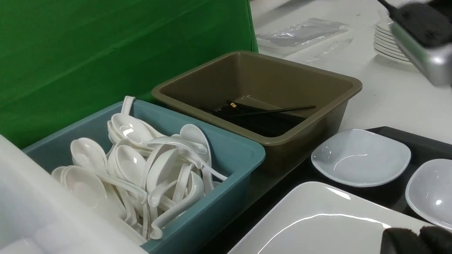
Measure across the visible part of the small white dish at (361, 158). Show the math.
True size ≈ 12.8 cm
Opposite edges: (319, 146), (402, 172)
Apparent size = √((402 − 319)² + (172 − 146)²) = 87 px
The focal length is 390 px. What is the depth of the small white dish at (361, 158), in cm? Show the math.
Depth = focal length × true size ÷ apparent size = 390 × 12.8 ÷ 87 = 57.4 cm
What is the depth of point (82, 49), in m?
0.583
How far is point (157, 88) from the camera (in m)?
0.679
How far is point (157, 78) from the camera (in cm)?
70.1
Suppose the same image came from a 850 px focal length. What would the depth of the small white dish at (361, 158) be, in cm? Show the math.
Depth = focal length × true size ÷ apparent size = 850 × 12.8 ÷ 87 = 125.1 cm
